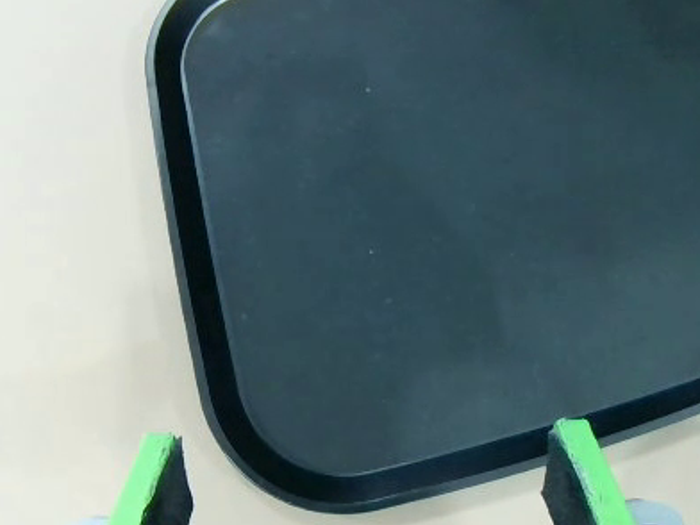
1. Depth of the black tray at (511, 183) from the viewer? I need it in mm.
286
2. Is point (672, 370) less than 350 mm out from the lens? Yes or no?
Yes
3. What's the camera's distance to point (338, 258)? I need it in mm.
279
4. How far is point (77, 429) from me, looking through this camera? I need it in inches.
10.5
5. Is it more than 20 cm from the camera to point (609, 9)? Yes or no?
Yes
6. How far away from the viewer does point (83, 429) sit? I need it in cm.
26.7
